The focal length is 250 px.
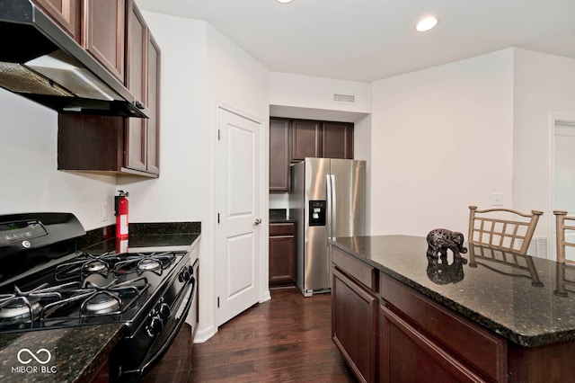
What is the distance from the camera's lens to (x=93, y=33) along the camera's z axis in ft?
3.51

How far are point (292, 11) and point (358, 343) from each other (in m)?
2.47

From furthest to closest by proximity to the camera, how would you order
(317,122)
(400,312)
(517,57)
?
(317,122), (517,57), (400,312)

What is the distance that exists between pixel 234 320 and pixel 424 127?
9.82ft

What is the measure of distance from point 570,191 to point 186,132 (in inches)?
161

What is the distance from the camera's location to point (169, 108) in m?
2.12

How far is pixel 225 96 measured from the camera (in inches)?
93.5

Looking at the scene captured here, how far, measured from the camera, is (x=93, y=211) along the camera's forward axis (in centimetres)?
174

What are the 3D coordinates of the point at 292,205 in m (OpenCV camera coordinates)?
(0.07, 0.19, 3.48)

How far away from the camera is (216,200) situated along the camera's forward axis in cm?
225

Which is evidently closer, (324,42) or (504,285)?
(504,285)

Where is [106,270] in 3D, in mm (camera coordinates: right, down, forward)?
(-799, 347, 1122)

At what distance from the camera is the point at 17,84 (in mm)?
1044

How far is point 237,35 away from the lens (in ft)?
7.86

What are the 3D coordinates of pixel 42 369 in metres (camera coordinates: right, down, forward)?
(-0.48, 0.35, 0.50)

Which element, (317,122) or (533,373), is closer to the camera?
(533,373)

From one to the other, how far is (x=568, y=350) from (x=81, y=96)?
198 cm

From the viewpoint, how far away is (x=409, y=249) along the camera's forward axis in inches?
60.7

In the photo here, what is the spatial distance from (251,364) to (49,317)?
150 cm

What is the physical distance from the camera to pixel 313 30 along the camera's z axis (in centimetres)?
234

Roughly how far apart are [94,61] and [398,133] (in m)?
3.13

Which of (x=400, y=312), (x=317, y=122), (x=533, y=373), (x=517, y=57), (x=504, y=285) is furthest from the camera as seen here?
(x=317, y=122)

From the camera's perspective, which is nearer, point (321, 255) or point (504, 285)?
point (504, 285)
